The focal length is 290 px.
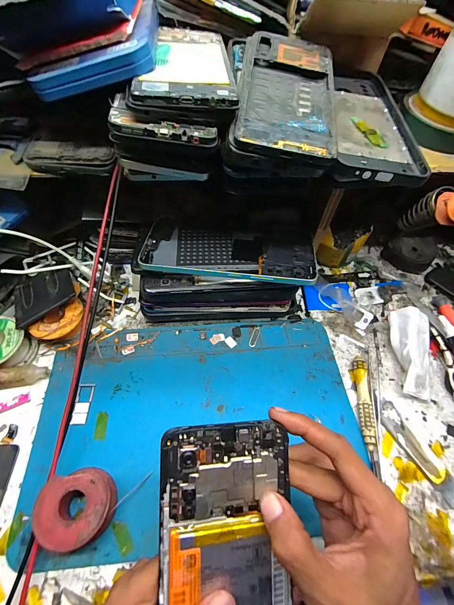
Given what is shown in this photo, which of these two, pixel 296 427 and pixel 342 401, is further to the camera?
pixel 342 401

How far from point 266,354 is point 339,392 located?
0.08 m

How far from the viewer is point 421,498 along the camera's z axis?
0.832 feet

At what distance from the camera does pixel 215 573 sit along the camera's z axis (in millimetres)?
160

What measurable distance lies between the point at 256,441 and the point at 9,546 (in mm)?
212

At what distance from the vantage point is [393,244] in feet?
1.30

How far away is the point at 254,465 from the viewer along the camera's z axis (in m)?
0.17

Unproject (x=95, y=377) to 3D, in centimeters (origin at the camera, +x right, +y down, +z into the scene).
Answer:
(-13.3, 7.6, 29.8)

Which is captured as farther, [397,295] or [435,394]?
[397,295]

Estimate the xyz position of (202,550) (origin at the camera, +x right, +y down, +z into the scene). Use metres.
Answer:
(-0.013, 0.134, 0.159)

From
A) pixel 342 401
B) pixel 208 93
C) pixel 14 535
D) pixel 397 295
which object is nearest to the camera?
pixel 208 93

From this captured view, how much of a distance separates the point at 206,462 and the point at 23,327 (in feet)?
0.77

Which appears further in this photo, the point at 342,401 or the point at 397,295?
the point at 397,295

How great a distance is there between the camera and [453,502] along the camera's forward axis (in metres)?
0.25

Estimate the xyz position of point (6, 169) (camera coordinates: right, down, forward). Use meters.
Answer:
(-0.187, -0.113, 0.249)

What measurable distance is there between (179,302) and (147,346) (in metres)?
0.06

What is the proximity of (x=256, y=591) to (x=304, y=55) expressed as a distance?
1.279 feet

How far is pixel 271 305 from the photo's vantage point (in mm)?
317

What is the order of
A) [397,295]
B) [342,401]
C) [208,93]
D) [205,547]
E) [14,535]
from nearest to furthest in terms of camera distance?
[205,547] < [208,93] < [14,535] < [342,401] < [397,295]

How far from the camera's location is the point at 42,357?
0.31 metres

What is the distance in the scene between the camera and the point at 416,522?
24.3cm

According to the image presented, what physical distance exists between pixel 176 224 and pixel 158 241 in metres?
0.03

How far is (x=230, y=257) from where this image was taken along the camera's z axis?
0.29 meters
